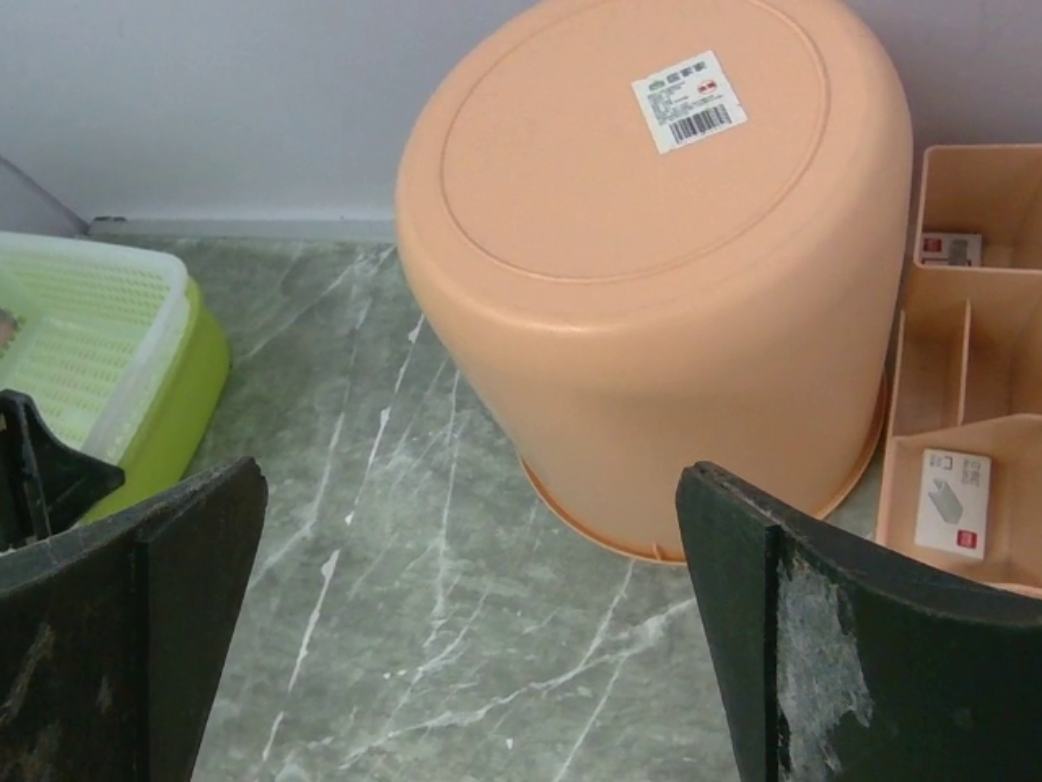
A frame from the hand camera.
What is the distance between the container at pixel column 653, row 178 and the white box at pixel column 956, row 476, measured point to point, in cm? Answer: 24.3
Nearer to camera: the container at pixel column 653, row 178, or the white box at pixel column 956, row 476? Answer: container
Estimate the physical length of the white box at pixel column 956, row 476 from the picture. Give it in cm. Answer: 5.2
